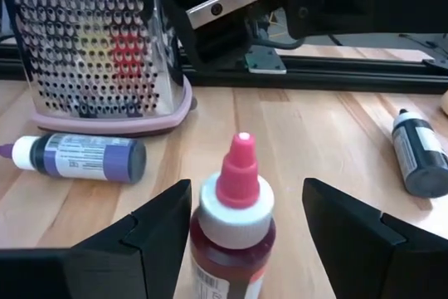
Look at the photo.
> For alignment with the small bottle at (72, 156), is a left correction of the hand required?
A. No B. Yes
B
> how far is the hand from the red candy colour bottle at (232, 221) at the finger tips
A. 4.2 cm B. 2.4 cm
B
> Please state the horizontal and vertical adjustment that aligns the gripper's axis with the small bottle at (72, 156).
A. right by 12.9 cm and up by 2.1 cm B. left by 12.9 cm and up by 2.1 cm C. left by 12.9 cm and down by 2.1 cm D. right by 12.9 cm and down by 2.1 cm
C
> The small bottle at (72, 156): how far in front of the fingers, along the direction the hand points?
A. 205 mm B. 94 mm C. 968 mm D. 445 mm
B
